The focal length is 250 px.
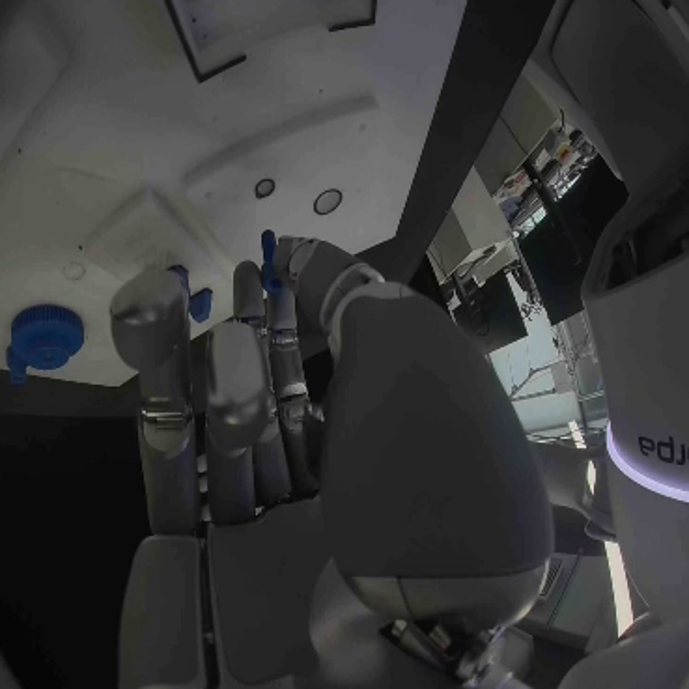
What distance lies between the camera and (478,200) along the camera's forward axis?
133.3 cm

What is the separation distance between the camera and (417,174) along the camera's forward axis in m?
0.198

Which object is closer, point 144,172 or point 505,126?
point 144,172

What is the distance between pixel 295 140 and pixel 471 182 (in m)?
1.603

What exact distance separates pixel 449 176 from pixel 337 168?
0.139m

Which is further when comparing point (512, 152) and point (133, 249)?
point (512, 152)

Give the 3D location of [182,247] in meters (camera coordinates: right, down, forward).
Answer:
(-0.104, -0.051, 0.137)

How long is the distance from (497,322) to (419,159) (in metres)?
1.549

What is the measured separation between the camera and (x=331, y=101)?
10.8cm

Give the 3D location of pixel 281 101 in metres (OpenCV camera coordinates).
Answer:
(-0.029, -0.093, 0.096)

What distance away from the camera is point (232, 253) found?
169 millimetres

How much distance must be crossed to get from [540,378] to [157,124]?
400.3 cm

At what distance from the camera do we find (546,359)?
2725 mm

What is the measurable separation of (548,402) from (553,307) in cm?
290.7

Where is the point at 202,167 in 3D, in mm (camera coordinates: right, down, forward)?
(-71, -73, 103)

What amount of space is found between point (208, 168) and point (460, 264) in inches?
60.20

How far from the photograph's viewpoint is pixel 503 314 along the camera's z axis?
139.7 centimetres

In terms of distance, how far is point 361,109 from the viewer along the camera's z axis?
0.377ft

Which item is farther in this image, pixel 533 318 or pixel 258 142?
pixel 533 318

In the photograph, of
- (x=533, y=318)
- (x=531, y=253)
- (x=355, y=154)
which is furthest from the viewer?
(x=533, y=318)

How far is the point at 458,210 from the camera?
1.265m

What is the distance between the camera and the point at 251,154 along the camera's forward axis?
0.108 m

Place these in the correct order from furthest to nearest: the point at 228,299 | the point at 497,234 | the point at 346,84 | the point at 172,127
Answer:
the point at 497,234, the point at 228,299, the point at 346,84, the point at 172,127
